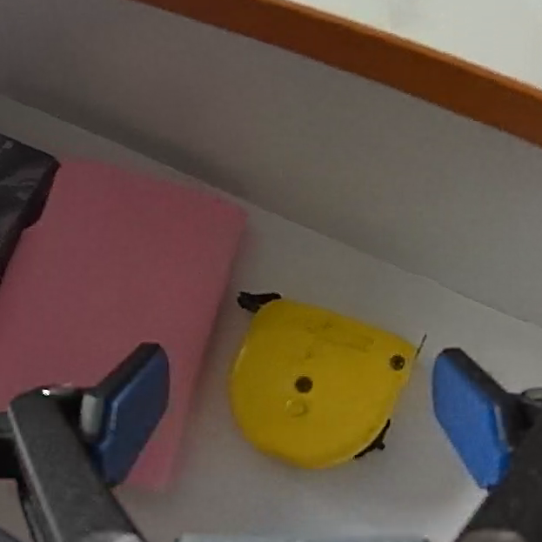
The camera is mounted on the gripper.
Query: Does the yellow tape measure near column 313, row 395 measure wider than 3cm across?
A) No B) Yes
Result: B
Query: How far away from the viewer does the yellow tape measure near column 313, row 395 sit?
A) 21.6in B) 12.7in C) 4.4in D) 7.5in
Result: D
